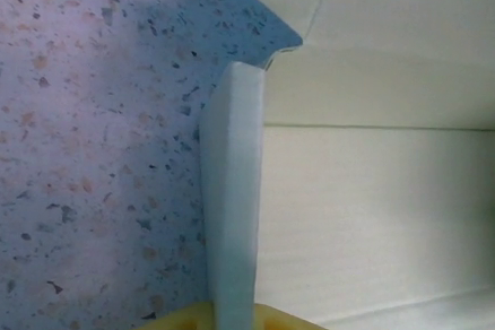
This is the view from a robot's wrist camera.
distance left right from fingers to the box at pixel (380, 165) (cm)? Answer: 4.6 centimetres to the right or so.
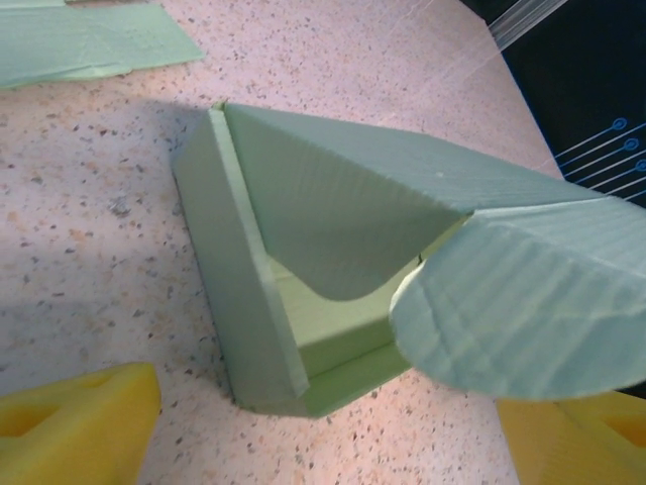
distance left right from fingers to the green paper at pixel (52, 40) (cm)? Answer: 10.3 centimetres to the left or so.
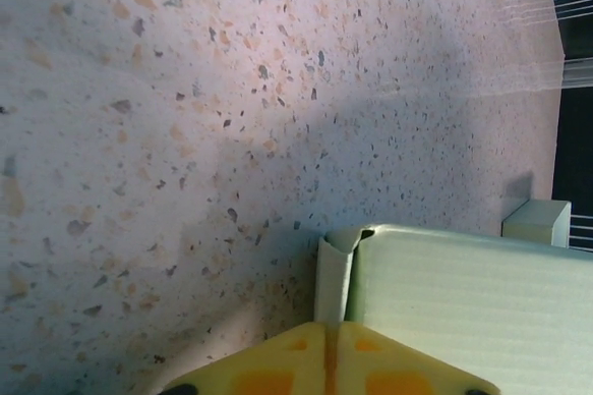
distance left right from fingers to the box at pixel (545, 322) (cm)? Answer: 6.7 centimetres to the right or so.
